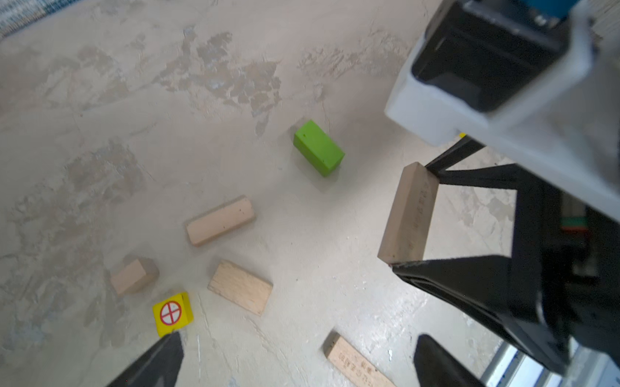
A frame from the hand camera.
**Pixel (326,26) or pixel (49,340): which one is nearer the camera?**
pixel (49,340)

**Find the distance between the yellow cube located at (171,313) and the camera. No need to be exact.**
approximately 25 cm

**Who is nearer to the camera, pixel (112,266) or pixel (560,349)?**
pixel (560,349)

**closer to camera: pixel (528,258) or pixel (208,296)?**
pixel (528,258)

**does pixel (163,112) sit further than 40 cm away from the lens
Answer yes or no.**
no

**what's the real distance the yellow cube located at (171,313) to pixel (326,26)
No need to be exact.**
approximately 42 cm

**Distance between pixel (208,296) and pixel (528,258) please
No need to be exact.**
approximately 27 cm

